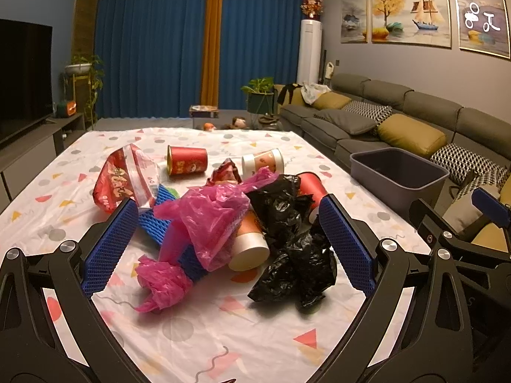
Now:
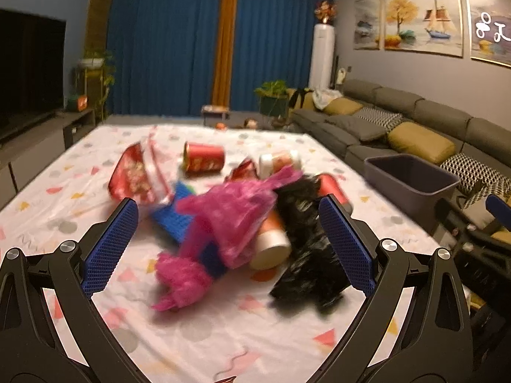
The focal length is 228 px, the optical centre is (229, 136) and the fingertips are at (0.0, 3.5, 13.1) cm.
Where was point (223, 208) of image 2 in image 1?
[197, 213]
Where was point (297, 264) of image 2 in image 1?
[275, 265]
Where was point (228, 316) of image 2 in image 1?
[209, 317]
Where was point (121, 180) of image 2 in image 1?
[105, 187]
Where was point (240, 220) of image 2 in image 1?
[214, 225]
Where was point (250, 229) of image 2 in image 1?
[225, 232]
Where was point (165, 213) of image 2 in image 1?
[146, 218]
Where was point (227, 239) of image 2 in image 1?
[202, 243]
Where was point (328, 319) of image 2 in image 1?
[309, 319]
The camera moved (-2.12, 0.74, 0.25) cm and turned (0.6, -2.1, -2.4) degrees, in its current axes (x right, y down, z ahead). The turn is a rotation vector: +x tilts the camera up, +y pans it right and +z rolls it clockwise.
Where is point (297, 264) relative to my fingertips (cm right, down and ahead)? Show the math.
In image 1: (275, 265)
Lens distortion: too large to triangulate
Depth ≈ 20.0 cm
Right of the camera ≈ 7.0 cm
Down from the camera ≈ 13.2 cm
Offset = (right, down, depth) − fingertips = (7.0, 13.2, 20.0) − (0.0, 3.5, 13.1) = (7.0, 9.7, 6.9) cm
If I closed now, would that point be between the fingertips? no
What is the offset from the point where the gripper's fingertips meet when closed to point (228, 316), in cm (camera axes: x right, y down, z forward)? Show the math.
In image 1: (209, 317)
Lens distortion: too large to triangulate
Depth ≈ 17.5 cm
Right of the camera ≈ -0.1 cm
Down from the camera ≈ 18.1 cm
Offset = (right, down, depth) − fingertips = (-0.1, 18.1, 17.5) − (0.0, 3.5, 13.1) = (-0.1, 14.6, 4.4) cm
If I closed now, would that point be between the fingertips? no
